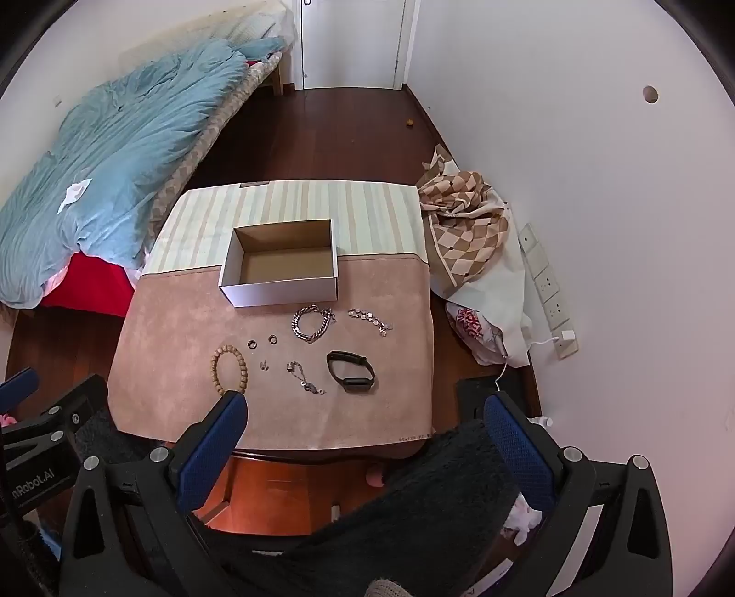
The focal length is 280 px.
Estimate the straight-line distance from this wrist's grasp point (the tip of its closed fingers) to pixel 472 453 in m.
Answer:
0.28

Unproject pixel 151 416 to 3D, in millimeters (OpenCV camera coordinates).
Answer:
(-355, 172, 349)

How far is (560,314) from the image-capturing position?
682 mm

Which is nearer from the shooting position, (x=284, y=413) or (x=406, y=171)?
(x=284, y=413)

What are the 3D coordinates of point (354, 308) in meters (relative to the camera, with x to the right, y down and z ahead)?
(-0.018, -0.007, 0.465)

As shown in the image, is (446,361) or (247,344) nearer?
(247,344)

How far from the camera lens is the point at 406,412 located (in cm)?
39.5

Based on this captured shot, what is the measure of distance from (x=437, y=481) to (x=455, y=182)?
89.5 centimetres

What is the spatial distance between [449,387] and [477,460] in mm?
563

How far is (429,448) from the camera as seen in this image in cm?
38.7

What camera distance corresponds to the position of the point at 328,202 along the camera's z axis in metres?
0.57

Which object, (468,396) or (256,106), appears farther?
(256,106)

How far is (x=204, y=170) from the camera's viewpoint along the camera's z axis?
1287 millimetres

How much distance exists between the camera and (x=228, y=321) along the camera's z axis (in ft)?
1.43

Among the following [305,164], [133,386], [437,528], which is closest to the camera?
[437,528]

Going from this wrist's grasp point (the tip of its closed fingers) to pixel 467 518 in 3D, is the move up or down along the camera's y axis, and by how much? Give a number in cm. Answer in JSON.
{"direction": "down", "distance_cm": 21.2}

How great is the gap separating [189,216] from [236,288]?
31.8cm

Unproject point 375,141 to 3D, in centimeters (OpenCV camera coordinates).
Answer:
(6.5, -102.7, 147.7)

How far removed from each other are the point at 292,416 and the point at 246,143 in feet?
5.57

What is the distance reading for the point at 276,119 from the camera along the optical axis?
1578 millimetres

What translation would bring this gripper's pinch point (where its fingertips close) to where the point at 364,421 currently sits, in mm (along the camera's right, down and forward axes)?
(-3, 120, 256)

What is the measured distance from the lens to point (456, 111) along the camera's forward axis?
45.67 inches

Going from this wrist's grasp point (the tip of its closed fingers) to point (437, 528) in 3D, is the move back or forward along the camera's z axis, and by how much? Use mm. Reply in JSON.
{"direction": "forward", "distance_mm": 130}

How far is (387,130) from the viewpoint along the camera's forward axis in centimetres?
155.1

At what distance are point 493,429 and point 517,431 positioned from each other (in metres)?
0.02

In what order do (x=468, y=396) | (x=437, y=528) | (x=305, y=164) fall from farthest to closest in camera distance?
(x=305, y=164)
(x=468, y=396)
(x=437, y=528)

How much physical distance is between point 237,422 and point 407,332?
376mm
